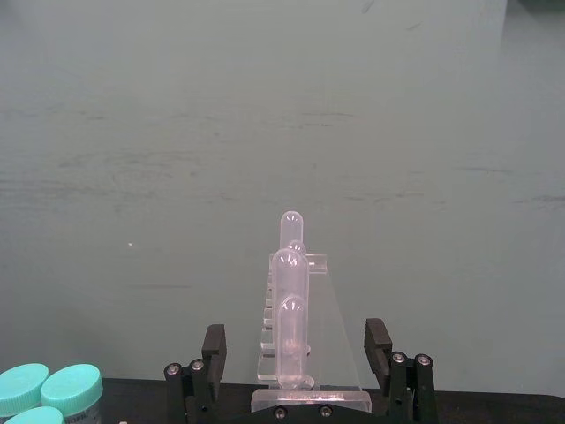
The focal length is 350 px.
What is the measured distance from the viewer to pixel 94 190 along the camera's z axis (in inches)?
24.95

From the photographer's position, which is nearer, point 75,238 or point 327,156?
point 327,156

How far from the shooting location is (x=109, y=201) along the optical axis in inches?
25.17

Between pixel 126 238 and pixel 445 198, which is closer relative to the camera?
pixel 445 198

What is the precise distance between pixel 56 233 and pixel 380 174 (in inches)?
24.16

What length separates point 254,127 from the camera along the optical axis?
1.928 feet

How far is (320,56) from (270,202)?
0.257 meters

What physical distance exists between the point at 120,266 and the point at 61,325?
199 mm

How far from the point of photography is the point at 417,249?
638 mm

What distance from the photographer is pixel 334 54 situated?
1.806ft

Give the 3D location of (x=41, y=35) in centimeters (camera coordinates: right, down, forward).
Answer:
(-39.4, -29.0, 56.5)

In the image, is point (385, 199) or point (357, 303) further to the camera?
point (357, 303)

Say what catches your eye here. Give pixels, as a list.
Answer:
- rack [318, 400]

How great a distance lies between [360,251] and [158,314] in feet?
1.390

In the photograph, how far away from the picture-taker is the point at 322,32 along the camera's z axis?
0.543m

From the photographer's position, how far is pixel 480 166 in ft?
1.932

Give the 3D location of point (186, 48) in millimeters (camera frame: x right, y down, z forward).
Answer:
(-152, -266, 558)

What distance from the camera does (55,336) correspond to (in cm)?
72.5
